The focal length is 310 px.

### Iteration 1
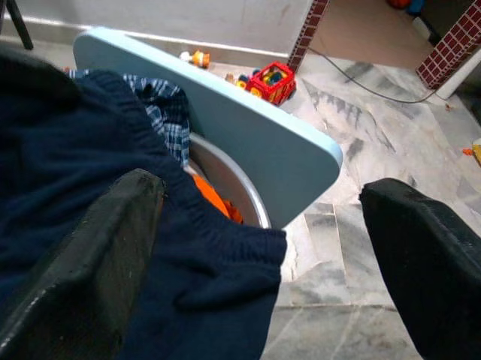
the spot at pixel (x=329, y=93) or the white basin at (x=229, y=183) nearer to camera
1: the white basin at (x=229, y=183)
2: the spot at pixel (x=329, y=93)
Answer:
1
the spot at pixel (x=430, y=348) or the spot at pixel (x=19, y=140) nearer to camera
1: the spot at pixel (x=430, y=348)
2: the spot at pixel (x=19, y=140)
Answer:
1
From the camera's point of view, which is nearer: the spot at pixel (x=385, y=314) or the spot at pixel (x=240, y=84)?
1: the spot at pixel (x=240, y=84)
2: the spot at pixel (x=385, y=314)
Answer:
2
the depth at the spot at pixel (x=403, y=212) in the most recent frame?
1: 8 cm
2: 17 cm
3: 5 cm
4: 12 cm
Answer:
1
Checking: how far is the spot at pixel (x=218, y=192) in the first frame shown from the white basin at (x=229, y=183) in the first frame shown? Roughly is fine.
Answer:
2 cm.

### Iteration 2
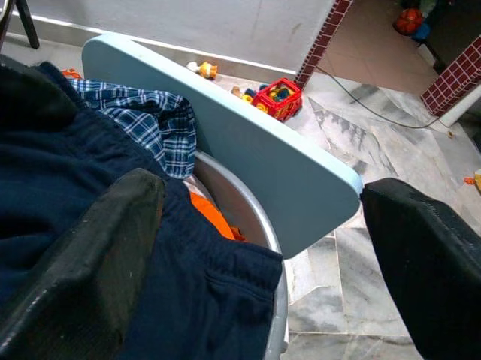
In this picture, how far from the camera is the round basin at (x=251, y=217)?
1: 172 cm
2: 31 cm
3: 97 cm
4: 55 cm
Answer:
2

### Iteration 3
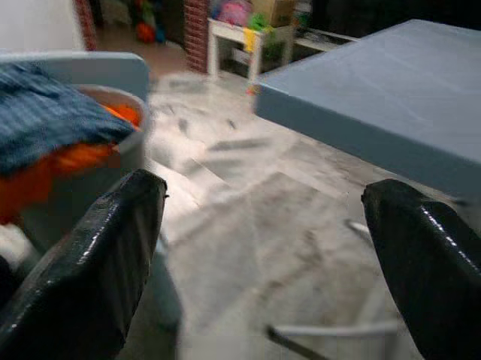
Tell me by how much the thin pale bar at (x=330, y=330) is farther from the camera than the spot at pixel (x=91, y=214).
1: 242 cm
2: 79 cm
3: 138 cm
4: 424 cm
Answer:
2
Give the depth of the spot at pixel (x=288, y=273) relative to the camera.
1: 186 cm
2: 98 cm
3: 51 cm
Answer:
2
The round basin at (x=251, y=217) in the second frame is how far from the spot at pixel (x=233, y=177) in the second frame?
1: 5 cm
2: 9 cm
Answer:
1

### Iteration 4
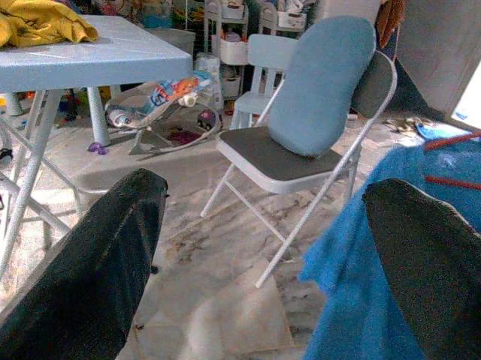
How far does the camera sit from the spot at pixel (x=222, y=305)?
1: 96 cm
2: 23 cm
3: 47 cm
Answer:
1
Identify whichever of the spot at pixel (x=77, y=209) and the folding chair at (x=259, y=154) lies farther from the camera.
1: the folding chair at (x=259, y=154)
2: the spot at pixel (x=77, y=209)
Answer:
2
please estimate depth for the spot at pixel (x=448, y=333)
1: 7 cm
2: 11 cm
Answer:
1
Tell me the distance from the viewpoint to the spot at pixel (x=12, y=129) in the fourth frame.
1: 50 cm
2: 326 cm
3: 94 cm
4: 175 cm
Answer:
3
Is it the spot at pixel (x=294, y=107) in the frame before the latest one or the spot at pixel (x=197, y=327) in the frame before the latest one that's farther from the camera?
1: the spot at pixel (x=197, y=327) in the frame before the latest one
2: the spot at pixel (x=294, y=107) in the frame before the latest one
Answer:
1
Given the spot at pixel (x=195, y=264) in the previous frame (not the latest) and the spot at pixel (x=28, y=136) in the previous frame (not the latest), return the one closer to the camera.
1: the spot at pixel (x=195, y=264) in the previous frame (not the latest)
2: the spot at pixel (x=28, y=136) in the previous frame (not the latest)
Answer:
2
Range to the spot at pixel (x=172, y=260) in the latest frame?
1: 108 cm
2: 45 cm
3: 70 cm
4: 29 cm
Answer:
1
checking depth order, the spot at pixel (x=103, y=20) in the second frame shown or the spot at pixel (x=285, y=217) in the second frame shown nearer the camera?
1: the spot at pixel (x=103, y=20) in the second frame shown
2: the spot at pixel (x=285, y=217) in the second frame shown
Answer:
2
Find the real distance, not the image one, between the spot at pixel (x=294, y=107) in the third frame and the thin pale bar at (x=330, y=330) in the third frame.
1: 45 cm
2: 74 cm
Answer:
2
